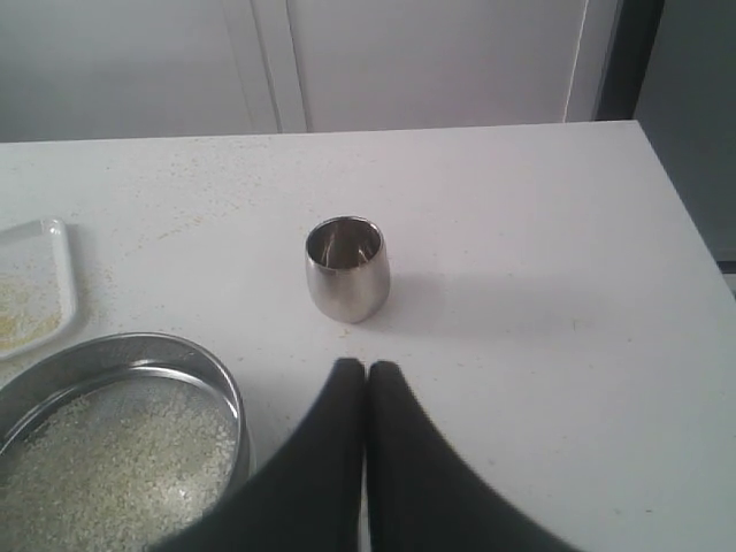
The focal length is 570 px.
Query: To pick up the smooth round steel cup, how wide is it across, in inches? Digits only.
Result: 2.8
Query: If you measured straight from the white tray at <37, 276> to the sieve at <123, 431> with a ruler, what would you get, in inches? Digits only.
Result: 9.4
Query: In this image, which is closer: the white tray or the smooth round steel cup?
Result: smooth round steel cup
